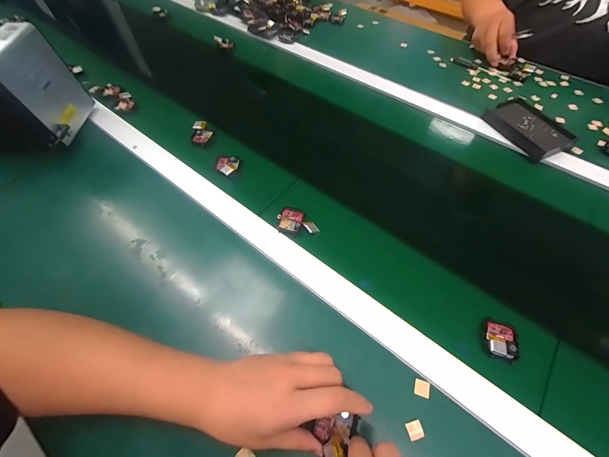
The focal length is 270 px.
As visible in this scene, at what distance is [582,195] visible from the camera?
0.444 metres

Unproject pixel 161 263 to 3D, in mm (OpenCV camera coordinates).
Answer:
(-197, 49, 374)

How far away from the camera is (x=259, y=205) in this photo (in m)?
0.665

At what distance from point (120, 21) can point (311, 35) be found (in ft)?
2.692

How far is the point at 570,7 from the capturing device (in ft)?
2.004

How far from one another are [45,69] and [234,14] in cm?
50.0

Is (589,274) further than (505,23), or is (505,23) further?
(589,274)

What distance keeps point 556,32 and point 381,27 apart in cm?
41.1

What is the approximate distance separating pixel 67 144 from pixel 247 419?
54.2 cm

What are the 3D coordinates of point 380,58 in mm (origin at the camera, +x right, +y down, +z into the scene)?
(189, -424, 675)

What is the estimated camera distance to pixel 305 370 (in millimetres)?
251

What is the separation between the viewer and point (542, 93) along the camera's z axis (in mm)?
588

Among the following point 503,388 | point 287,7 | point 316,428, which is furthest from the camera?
point 287,7

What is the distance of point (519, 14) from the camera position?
67.6 cm

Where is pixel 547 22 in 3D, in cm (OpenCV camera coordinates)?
(58.1, -49.1, 64.6)

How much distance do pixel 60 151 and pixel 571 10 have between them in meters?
1.106

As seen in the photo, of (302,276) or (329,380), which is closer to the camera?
(329,380)

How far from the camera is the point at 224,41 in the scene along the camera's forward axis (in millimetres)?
659

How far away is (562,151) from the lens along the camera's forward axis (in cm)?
49.6

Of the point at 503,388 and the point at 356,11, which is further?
the point at 356,11

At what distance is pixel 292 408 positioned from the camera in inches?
9.04

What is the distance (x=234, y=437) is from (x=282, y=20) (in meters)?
0.851

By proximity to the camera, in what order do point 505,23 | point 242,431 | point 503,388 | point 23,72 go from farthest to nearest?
point 505,23, point 23,72, point 503,388, point 242,431
